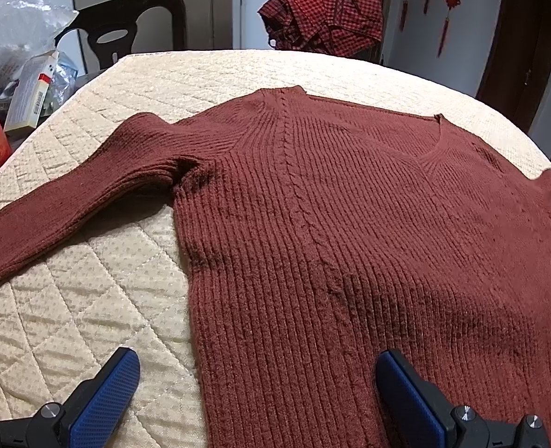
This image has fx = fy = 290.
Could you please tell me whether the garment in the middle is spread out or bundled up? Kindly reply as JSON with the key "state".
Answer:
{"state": "spread out"}
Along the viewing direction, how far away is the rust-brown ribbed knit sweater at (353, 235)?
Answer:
Approximately 15.9 cm
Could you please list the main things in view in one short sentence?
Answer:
I can see a reddish-brown ribbed sweater, a cream quilted surface, a black chair, a red and black checked cloth, some clear plastic packaging at the left edge, and blue and black gripper fingers.
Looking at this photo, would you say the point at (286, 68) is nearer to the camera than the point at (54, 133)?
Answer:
No
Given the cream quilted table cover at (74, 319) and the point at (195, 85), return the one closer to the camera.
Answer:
The cream quilted table cover at (74, 319)
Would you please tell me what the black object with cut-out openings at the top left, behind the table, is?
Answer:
It appears to be the back of a black chair.
